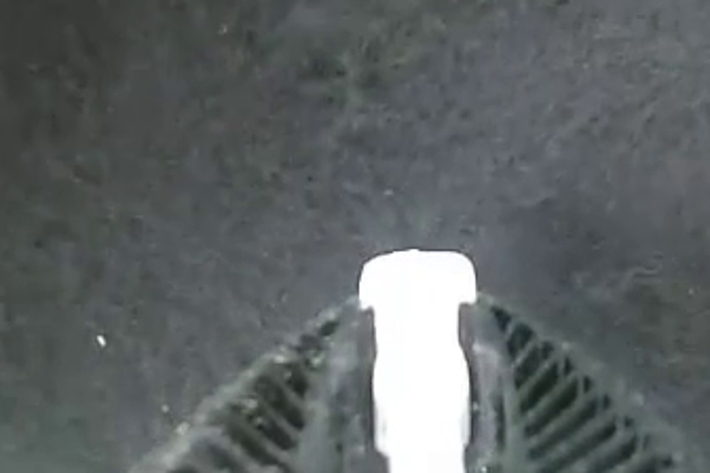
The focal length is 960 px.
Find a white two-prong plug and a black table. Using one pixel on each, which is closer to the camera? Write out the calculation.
White two-prong plug: pixel (415, 408), depth ≈ 12.2 cm
Black table: pixel (138, 26), depth ≈ 15.2 cm
Depths: 12.2 < 15.2
Closer to the camera: white two-prong plug
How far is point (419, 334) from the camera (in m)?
0.13
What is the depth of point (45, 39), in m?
0.15
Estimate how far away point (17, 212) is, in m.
0.16
